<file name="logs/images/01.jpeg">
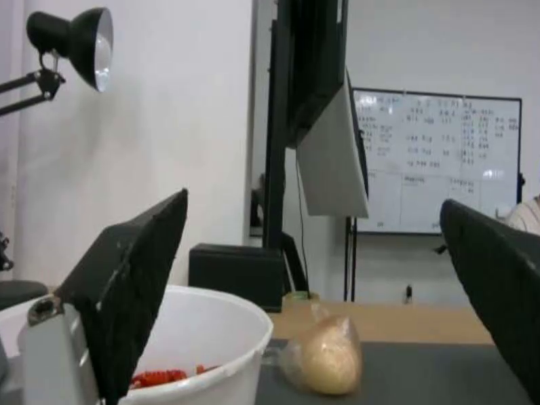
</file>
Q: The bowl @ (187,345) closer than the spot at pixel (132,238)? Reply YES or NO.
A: NO
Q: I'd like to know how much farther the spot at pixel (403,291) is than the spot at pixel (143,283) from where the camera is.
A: Something like 2.91 m.
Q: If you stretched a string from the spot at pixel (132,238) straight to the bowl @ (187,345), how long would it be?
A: roughly 0.34 m
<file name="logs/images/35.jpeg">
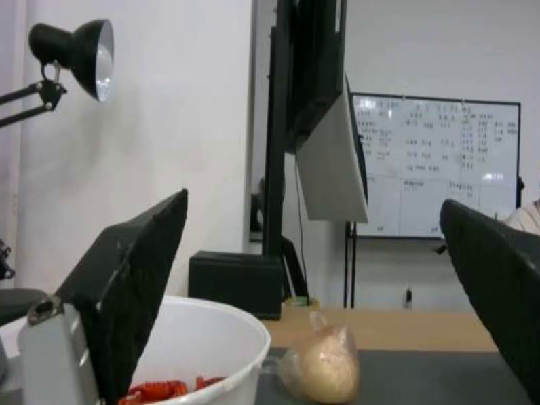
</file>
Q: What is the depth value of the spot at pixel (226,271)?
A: That's 0.72 m.
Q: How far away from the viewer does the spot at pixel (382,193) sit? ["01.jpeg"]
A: About 2.84 m from the camera.
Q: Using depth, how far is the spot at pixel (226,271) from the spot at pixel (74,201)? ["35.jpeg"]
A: Around 0.42 m.
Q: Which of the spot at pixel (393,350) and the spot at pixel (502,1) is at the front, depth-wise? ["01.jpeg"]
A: The spot at pixel (393,350) sits closer.
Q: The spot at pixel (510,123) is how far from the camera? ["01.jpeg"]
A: That's 2.87 m.
